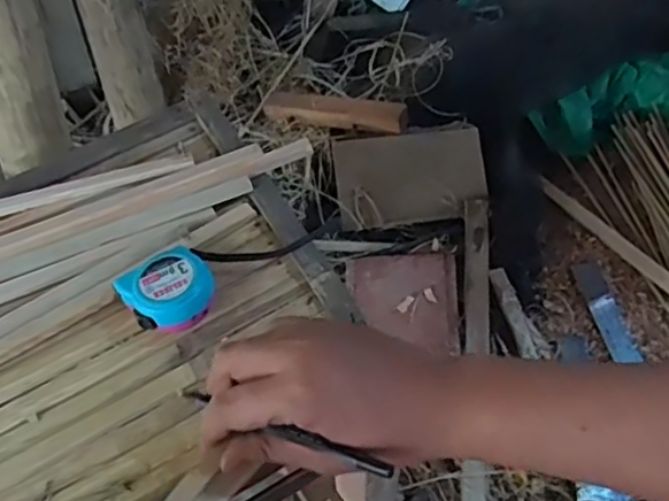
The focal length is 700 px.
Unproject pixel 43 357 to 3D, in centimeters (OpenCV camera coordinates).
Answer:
(-20.7, 7.6, 49.7)

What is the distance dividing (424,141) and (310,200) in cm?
17.0

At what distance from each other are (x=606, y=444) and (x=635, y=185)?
698 mm

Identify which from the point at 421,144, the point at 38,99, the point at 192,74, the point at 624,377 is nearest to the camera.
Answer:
the point at 624,377

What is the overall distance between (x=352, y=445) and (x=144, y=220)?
0.888ft

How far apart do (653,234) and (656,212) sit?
0.112 feet

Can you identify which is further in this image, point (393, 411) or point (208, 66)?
point (208, 66)

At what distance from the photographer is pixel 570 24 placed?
980mm

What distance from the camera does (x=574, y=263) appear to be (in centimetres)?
91.4

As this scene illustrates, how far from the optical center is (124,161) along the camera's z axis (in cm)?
59.2

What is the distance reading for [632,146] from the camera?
0.977 metres

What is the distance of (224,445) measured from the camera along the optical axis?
398mm

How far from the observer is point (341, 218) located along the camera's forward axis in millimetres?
944

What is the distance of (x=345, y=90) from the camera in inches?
39.57

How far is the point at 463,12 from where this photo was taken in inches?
38.25

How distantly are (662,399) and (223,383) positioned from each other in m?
0.231

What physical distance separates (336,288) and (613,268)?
1.734ft

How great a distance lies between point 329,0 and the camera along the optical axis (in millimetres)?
1039

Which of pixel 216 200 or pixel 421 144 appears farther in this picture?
pixel 421 144

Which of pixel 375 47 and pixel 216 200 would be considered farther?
pixel 375 47

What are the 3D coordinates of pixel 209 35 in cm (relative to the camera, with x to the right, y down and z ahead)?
(-17.8, -30.7, 99.8)

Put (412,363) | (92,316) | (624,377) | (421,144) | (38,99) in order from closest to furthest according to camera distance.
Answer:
(624,377), (412,363), (92,316), (38,99), (421,144)

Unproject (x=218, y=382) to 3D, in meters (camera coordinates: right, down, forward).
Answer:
(-0.067, 0.076, 0.407)
